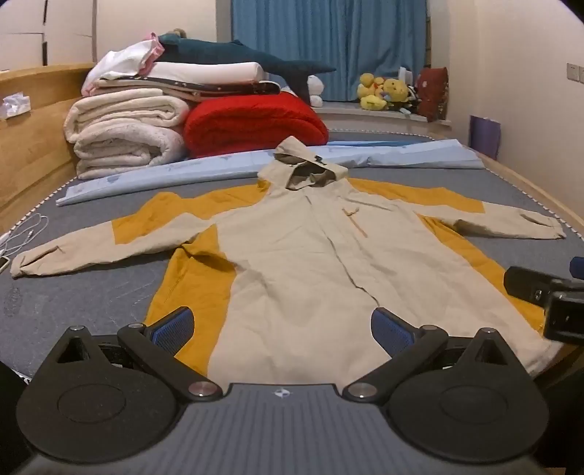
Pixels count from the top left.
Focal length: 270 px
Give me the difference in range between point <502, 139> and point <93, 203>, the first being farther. 0.408 m behind.
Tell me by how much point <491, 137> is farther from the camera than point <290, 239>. Around 0.662 m, I think.
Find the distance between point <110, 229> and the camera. Estimated at 0.581 m.
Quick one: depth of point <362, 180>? Point <362, 180> sits about 0.776 m away.
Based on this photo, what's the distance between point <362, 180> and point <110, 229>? Roughly 0.721 m in a straight line.
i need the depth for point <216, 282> Approximately 0.423 m.
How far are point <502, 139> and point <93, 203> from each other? Around 2.102 m, point to point.
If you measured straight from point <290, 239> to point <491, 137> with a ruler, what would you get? The distance is about 1.525 m.
